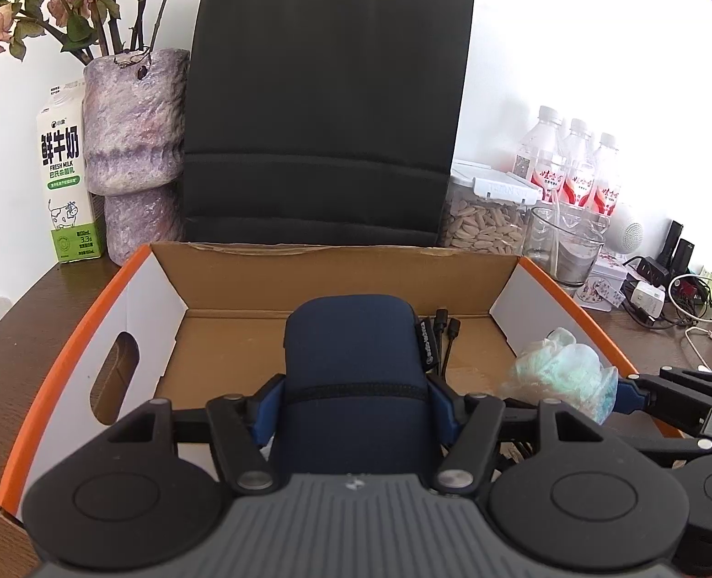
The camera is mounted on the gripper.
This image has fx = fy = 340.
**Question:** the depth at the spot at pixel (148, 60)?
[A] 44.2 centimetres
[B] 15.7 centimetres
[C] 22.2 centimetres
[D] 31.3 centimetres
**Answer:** C

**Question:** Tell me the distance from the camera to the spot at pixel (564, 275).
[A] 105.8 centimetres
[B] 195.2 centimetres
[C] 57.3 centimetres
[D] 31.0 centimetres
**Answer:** D

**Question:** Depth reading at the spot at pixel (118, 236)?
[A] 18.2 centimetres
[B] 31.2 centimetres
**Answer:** B

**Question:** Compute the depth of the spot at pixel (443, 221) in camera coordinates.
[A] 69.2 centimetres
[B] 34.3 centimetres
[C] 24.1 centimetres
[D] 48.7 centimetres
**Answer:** B

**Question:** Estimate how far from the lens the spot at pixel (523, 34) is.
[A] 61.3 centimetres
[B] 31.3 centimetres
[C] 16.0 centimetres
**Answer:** B

